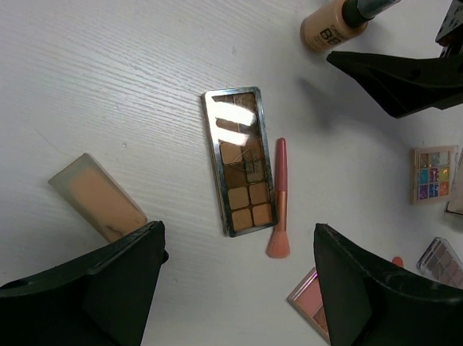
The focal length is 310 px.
A robot computes the horizontal offset from the frosted beige bottle at (324, 29) to the brown palette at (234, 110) in image pixels, with x increasing rightward. Is that offset positive or negative? Answer: Negative.
Turn the photo upside down with a half-turn. Is the frosted beige bottle at (324, 29) then to the left or right of the brown palette? Answer: Left.
